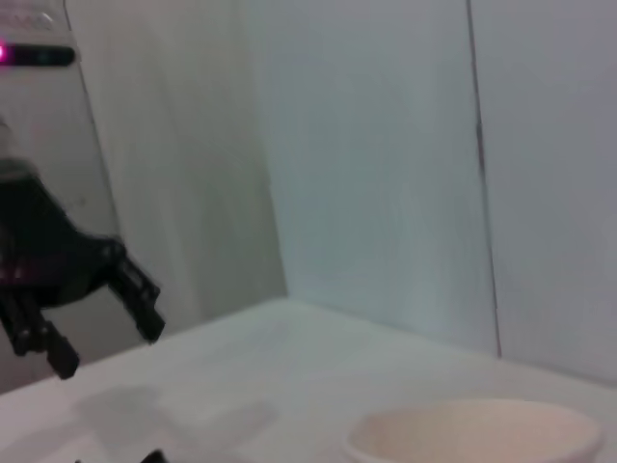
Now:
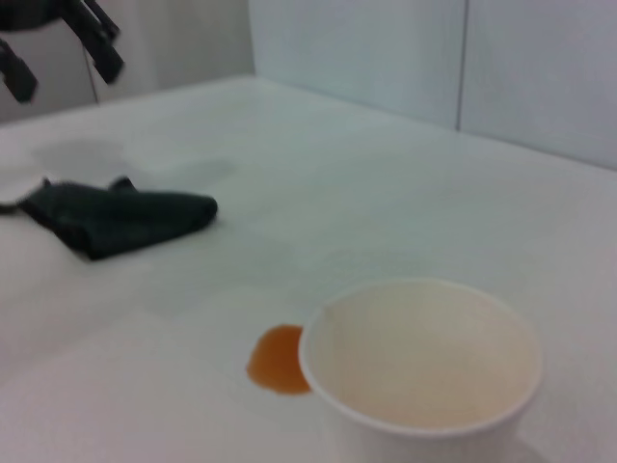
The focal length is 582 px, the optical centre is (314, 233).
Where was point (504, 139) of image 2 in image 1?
[552, 367]
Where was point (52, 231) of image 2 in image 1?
out of view
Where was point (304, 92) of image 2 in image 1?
[336, 313]
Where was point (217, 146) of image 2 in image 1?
[251, 388]
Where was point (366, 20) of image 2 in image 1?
[391, 248]
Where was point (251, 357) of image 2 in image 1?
out of view
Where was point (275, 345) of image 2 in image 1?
out of view
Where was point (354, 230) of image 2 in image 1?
out of view
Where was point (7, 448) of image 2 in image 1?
out of view
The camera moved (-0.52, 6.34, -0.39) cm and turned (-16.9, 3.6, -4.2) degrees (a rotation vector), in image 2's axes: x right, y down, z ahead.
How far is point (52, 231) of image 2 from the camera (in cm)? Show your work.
In image 1: out of view, so can't triangulate
Estimated depth ~ 43.7 cm
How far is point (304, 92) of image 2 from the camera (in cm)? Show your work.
In image 1: (336, 313)
Lens distortion: small
With the camera's turn undone = (336, 313) rotated by (16.9, -3.6, 4.2) degrees = (300, 140)
Parallax in y = 140 - 92 = 48 px
Pixels from centre = 140 - 233 = -93 px
Depth = (focal length * move down - pixels from centre * move ahead) / parallax = (582 * 6.34 - (-93) * (-0.39)) / 48 = (3689.88 - 36.27) / 48 = 3653.61 / 48 = 76.1 cm
